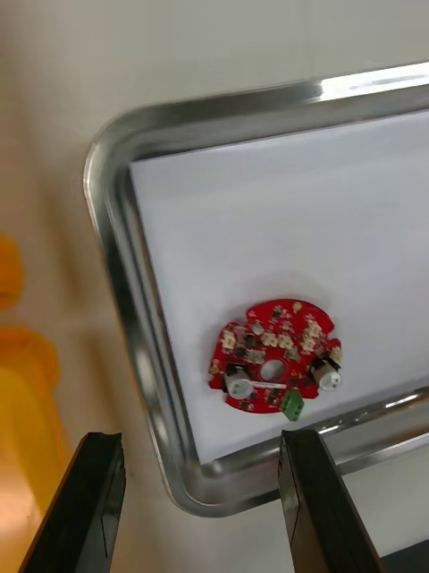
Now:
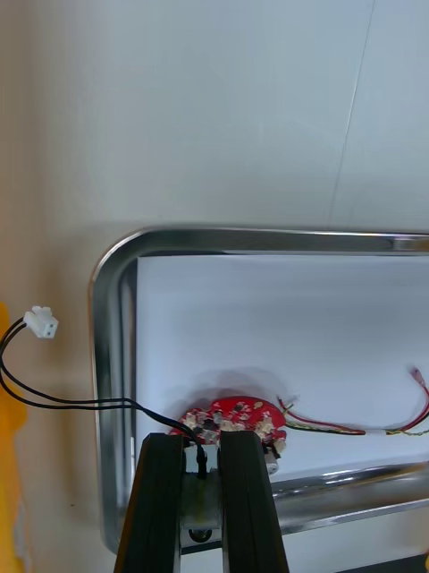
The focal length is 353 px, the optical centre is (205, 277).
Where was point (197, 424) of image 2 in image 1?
[238, 344]
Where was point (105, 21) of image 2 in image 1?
out of view
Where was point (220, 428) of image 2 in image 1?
[264, 343]
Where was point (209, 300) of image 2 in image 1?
[215, 201]
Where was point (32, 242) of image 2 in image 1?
[27, 173]
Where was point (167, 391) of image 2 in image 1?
[198, 315]
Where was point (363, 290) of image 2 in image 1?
[374, 162]
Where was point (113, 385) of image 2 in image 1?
[135, 300]
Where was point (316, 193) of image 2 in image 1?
[292, 66]
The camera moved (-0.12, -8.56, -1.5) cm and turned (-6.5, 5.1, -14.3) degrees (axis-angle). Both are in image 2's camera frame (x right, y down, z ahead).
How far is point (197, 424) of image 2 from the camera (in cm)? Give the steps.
Match in image 1: (238, 344)
Lens distortion: small
With the camera's turn undone = (238, 344) rotated by (6.5, -5.1, 14.3) degrees = (194, 306)
Parallax in y = 306 - 424 = -118 px
Pixels from centre = 306 - 277 = 29 px
Depth = (focal length × move down - pixels from centre × move ahead) / parallax = (353 × (-8.56) - 29 × (-1.5)) / (-118) = (-3021.68 - (-43.5)) / (-118) = -2978.18 / (-118) = 25.2 cm
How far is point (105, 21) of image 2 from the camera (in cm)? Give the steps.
Match in image 1: out of view, so can't triangulate
Depth by eye ≈ 16.5 cm
